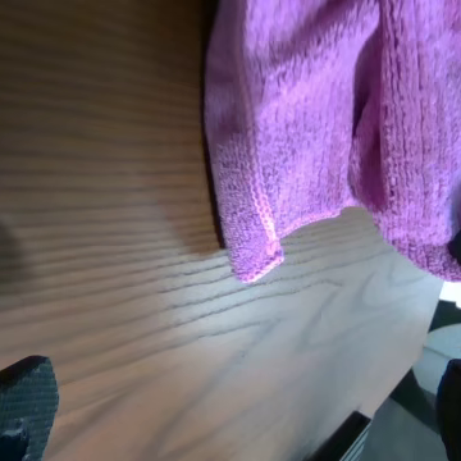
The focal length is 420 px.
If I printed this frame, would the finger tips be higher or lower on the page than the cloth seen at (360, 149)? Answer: lower
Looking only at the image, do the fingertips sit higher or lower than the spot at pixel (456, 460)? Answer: higher
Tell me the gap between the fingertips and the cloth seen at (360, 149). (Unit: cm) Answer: ~16.9 cm
